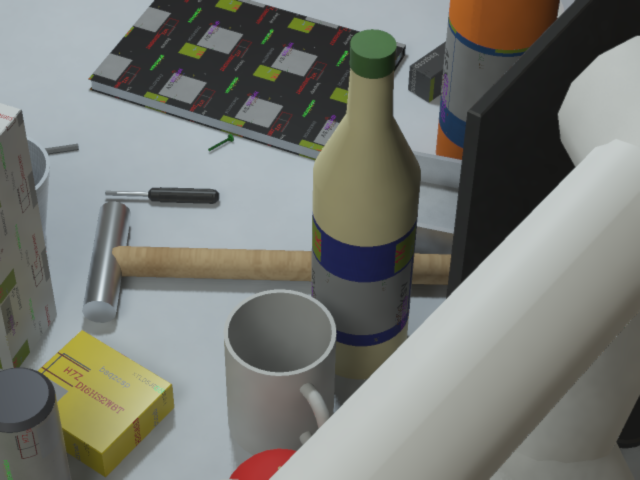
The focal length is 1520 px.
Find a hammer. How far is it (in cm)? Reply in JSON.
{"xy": [199, 264], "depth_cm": 122.4}
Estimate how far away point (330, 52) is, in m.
1.423
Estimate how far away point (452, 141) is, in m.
1.301
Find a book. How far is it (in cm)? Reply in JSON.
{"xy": [236, 70], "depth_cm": 140.4}
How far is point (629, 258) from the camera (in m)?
0.676
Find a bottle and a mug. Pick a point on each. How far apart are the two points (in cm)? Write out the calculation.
Bottle: at (366, 215), depth ≈ 104.2 cm
Mug: at (279, 346), depth ≈ 114.3 cm
Offset in the image plane ≈ 11.5 cm
Depth offset = 114.3 - 104.2 = 10.1 cm
Total distance = sqrt(offset in the image plane^2 + depth offset^2) = sqrt(11.5^2 + 10.1^2) = 15.3 cm
